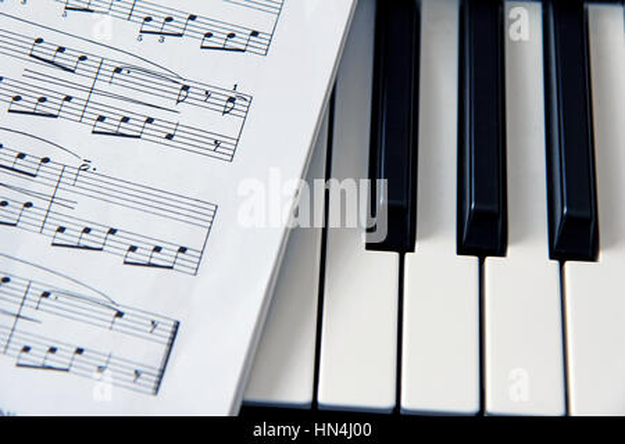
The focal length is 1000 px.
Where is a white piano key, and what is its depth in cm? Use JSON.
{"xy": [292, 311], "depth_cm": 29.3}
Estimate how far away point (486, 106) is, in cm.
30.7
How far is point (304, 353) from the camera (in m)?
0.289
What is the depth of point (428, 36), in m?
0.322
